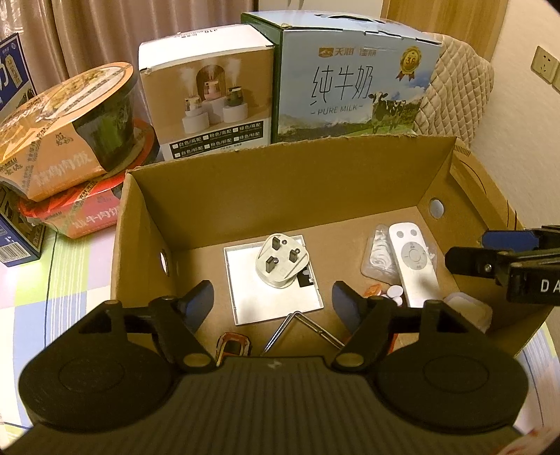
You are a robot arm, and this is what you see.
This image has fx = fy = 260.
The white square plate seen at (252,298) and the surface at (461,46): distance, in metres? 0.670 m
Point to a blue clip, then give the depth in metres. no blue clip visible
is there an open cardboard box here yes
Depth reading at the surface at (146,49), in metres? 0.204 m
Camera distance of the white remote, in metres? 0.228 m
